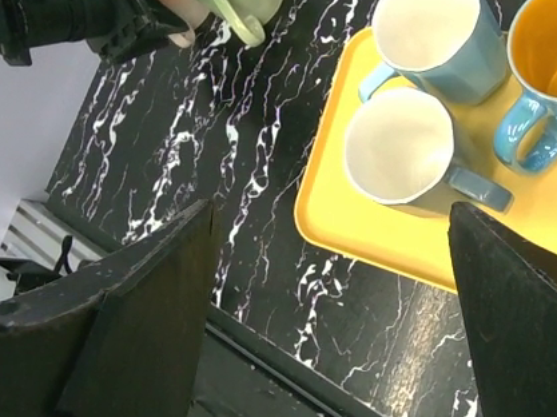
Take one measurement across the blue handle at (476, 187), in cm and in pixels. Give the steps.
True size ≈ 4.1 cm
Endpoints: (449, 174), (509, 204)
Apparent size = √((509 − 449)² + (204 − 174)²) = 67 px
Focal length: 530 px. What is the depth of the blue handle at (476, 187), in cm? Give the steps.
Depth = focal length × true size ÷ apparent size = 530 × 4.1 ÷ 67 = 32.4 cm
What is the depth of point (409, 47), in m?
0.370
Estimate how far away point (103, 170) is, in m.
0.702
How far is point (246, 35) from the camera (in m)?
0.571
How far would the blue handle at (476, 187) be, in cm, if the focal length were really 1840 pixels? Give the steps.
Depth = focal length × true size ÷ apparent size = 1840 × 4.1 ÷ 67 = 112.6 cm
